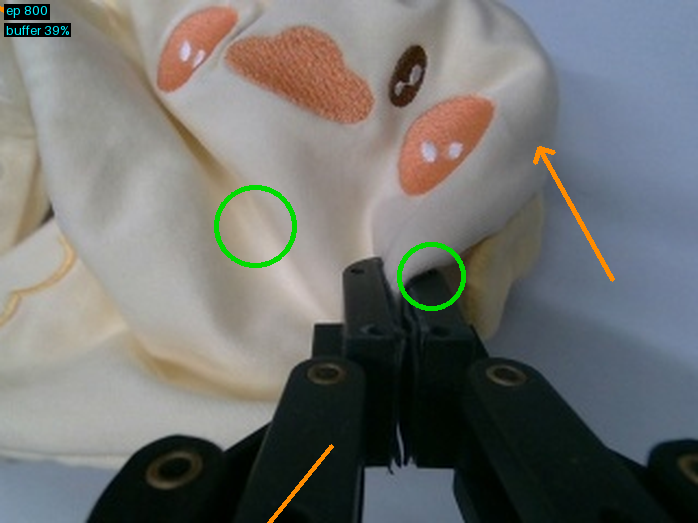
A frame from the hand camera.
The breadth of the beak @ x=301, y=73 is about 17 millimetres.
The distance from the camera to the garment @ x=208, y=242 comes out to 135 millimetres.
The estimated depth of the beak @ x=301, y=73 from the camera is 116 millimetres.
